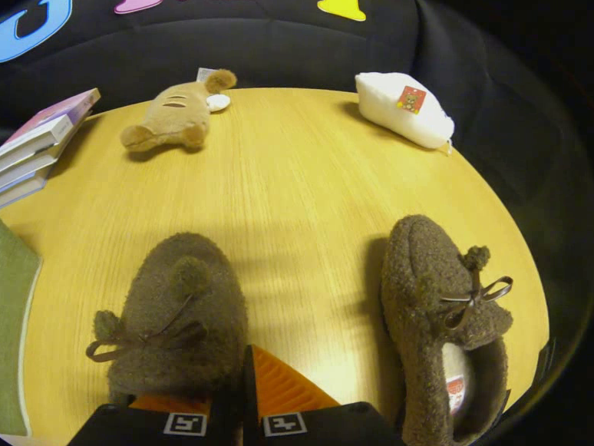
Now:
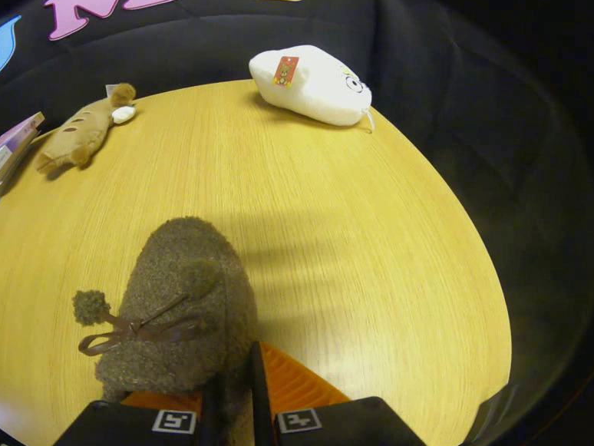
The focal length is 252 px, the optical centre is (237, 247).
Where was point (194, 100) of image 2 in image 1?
[286, 102]
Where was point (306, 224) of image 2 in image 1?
[447, 224]
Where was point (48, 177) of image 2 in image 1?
[135, 158]
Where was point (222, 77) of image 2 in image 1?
[287, 84]
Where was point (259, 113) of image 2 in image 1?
[357, 126]
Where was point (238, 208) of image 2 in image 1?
[402, 208]
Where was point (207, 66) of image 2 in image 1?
[276, 70]
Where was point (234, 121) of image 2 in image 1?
[347, 130]
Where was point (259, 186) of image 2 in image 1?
[406, 192]
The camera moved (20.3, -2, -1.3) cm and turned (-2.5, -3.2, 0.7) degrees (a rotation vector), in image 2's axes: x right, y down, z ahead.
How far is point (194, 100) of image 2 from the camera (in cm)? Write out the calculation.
Match in image 1: (286, 102)
Lens distortion: too large to triangulate
Depth ~ 41.6 cm
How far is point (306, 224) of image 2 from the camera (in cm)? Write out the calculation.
Match in image 1: (447, 224)
Lens distortion: too large to triangulate
Depth ~ 22.3 cm
